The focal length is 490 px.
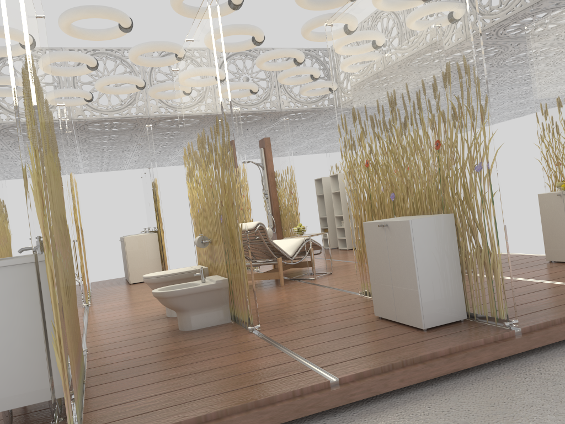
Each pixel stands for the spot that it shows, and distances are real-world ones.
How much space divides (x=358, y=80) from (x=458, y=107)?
1255 millimetres

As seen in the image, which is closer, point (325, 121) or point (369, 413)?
point (369, 413)

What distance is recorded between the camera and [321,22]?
5716 millimetres

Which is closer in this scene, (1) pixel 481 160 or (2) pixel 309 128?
(1) pixel 481 160

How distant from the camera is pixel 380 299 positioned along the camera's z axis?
11.8 ft

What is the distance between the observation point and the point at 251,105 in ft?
30.1

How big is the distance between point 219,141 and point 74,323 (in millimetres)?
1790

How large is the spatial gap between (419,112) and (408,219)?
0.82 meters

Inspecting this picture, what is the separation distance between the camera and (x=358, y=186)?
4410mm

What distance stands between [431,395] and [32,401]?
1.98m

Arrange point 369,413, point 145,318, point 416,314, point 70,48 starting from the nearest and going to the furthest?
point 369,413 < point 416,314 < point 145,318 < point 70,48

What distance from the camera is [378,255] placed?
11.7 feet

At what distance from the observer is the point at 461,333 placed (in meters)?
3.01

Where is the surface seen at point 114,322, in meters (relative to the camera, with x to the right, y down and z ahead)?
(-1.67, 1.10, 4.88)

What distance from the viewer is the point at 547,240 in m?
5.13

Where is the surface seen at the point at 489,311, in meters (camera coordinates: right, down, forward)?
(1.31, 0.63, 3.10)

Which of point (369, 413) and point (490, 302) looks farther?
point (490, 302)

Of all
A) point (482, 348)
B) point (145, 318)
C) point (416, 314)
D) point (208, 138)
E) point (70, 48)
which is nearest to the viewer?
point (482, 348)

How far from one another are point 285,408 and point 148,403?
716 mm

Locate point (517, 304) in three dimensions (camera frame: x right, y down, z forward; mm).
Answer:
(1711, 672, 3557)

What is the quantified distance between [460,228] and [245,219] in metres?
1.55

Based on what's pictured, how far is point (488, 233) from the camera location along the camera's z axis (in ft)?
9.92

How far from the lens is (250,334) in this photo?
3.69 metres
